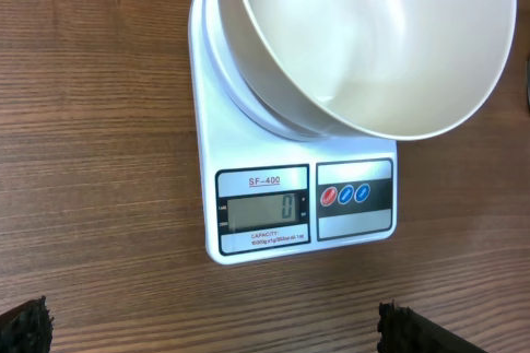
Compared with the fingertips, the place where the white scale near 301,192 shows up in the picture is higher.
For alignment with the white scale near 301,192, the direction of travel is right.
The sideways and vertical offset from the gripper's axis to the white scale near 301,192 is 2.1 inches right and 1.2 inches down.
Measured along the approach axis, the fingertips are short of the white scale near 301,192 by 5.9 inches.
